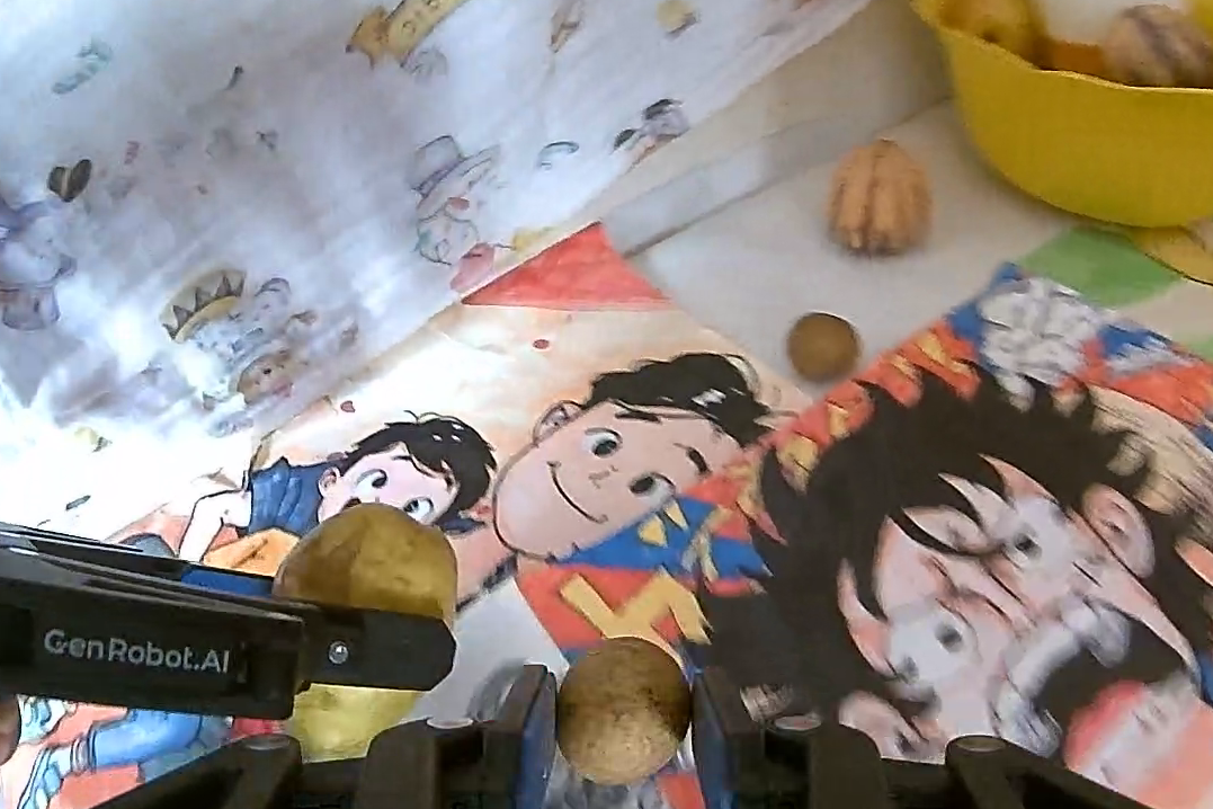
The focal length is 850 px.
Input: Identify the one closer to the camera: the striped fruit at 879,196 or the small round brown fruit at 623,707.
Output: The small round brown fruit.
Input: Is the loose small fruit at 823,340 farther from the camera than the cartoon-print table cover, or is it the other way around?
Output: The loose small fruit.
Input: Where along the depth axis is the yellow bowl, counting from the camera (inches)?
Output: ~11.6 in.
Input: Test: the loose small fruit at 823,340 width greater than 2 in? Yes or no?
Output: No.
